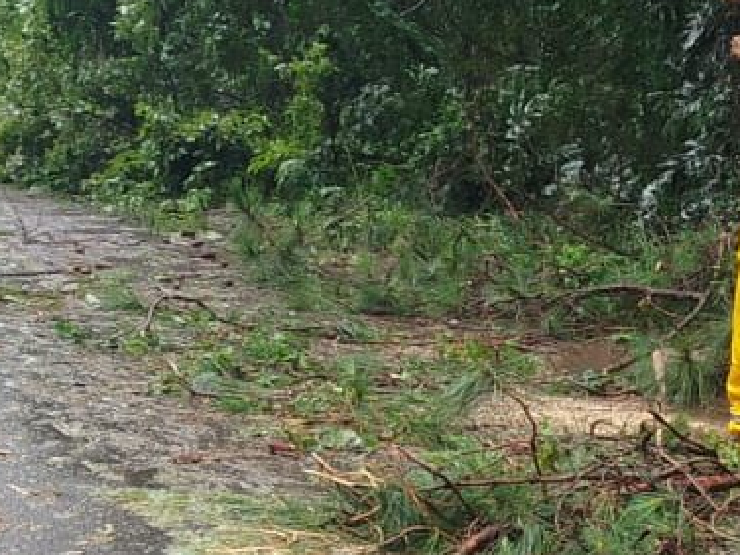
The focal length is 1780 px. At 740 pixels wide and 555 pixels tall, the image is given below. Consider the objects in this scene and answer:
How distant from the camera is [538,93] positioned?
1291cm

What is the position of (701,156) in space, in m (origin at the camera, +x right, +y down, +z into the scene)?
(2.20, -0.81, 11.73)

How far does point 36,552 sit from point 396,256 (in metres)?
5.33

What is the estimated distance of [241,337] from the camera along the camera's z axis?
8849 mm

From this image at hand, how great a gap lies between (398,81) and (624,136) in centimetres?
207

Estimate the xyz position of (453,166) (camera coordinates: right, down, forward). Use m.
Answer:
(0.60, -0.80, 12.85)

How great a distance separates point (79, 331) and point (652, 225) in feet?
12.9

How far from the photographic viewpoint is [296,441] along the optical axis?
687 centimetres

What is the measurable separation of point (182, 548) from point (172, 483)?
2.55ft

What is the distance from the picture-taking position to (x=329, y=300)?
32.3 ft

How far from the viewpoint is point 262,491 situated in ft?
20.2

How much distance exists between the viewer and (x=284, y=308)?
9790mm

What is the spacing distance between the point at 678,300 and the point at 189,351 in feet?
7.78

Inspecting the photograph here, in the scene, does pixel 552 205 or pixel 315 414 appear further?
pixel 552 205

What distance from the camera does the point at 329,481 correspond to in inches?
236

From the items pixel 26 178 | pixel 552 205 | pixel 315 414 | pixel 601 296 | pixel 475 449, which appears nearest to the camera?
pixel 475 449

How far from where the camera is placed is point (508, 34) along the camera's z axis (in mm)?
13586

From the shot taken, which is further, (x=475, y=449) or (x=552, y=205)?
(x=552, y=205)

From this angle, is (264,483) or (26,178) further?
(26,178)

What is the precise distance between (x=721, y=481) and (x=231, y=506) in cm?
161

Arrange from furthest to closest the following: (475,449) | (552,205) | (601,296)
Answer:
(552,205)
(601,296)
(475,449)

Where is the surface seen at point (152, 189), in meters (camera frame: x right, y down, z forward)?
(-1.68, -0.69, 14.44)

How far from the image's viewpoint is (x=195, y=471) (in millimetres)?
6372
